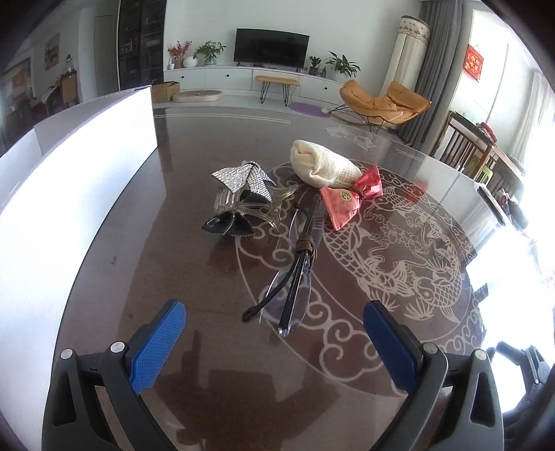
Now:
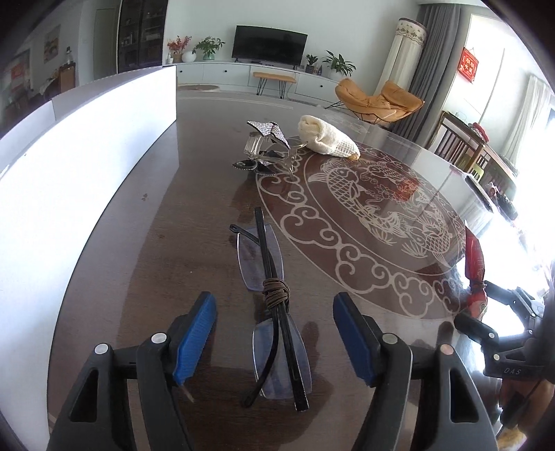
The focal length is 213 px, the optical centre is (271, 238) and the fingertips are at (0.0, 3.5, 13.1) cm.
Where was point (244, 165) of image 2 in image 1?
[217, 225]
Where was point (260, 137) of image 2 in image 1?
[229, 192]
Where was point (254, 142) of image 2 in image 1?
[224, 197]
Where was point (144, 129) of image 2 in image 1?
[118, 168]
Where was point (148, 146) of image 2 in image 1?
[123, 186]
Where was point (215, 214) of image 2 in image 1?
[185, 288]
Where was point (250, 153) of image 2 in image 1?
[223, 207]
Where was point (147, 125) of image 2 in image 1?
[121, 162]
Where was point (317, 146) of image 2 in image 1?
[313, 181]
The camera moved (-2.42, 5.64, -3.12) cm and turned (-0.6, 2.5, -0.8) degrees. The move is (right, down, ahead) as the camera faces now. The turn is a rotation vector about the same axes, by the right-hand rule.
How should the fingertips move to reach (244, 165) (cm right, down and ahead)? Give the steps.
Same point in image 1: (217, 225)
Lens distortion: small
With the camera's turn undone = (217, 225) rotated by (0.6, -2.5, 0.8) degrees = (207, 222)
Parallax in y = 222 - 165 = 57 px
Pixels from centre = 222 - 238 = -16 px
Depth = (focal length × move down - pixels from centre × move ahead) / parallax = (213 × 5.64 - (-16) × (-3.12)) / 57 = (1201.32 - 49.92) / 57 = 1151.4 / 57 = 20.2 cm
Right of the camera ≈ -2.7 cm
Down from the camera ≈ -7.3 cm
From the fingertips = (right, down, depth) - fingertips = (-2.7, -7.3, 20.2) - (0.0, 3.5, 13.1) = (-2.7, -10.8, 7.1) cm
Between the fingers? no
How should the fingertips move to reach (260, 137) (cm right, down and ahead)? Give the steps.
Same point in image 1: (229, 192)
Lens distortion: too large to triangulate
Depth by eye ≈ 18.8 cm
Right of the camera ≈ -1.1 cm
Down from the camera ≈ -9.7 cm
From the fingertips = (right, down, depth) - fingertips = (-1.1, -9.7, 18.8) - (0.0, 3.5, 13.1) = (-1.1, -13.2, 5.7) cm
Between the fingers? no
